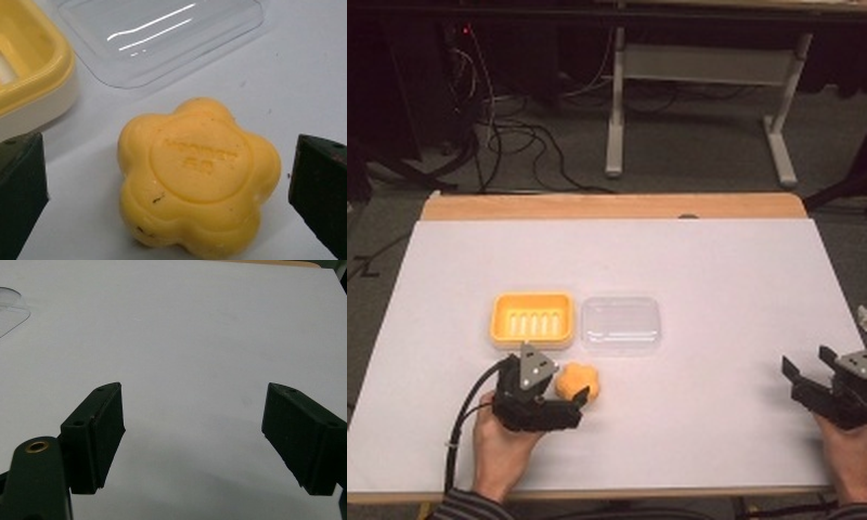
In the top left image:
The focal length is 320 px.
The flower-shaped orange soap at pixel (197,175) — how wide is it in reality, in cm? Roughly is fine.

Something like 6 centimeters.

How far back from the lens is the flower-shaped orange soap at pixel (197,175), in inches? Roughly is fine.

About 4 inches from the camera.

